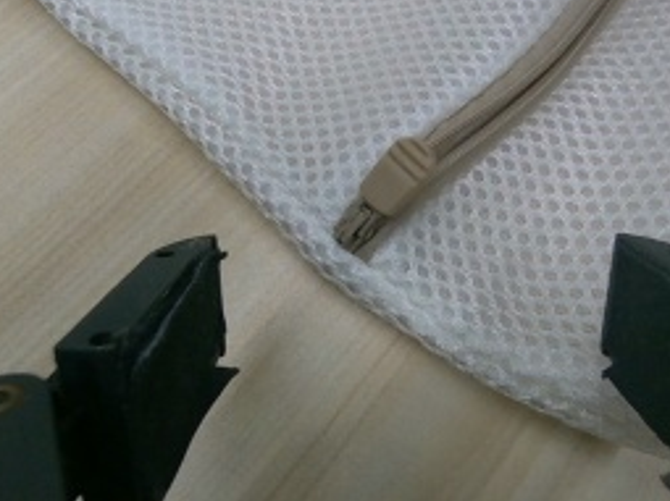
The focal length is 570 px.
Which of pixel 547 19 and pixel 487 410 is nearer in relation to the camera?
pixel 487 410

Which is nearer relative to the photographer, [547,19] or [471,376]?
[471,376]

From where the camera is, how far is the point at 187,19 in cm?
16.3

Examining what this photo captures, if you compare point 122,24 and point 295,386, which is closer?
point 295,386

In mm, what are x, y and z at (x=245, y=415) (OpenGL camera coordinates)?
(-18, -34, -121)

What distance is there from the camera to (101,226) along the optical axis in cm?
13.9

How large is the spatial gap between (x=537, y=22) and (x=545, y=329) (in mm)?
90

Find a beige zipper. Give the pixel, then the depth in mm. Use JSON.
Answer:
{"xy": [524, 74], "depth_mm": 148}

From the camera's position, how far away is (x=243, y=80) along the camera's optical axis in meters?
0.154

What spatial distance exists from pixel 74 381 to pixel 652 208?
0.125 meters

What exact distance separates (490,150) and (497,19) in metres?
0.044

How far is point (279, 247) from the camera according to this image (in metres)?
0.135

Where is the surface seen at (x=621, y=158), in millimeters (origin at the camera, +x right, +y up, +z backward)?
(73, 23, -139)

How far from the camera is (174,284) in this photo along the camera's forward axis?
0.271 ft

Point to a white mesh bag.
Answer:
[603, 114]

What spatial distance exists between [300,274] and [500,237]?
0.156 feet

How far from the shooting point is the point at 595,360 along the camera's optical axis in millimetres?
118

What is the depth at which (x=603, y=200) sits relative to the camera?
0.135 meters

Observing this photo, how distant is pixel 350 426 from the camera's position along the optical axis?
0.119 m
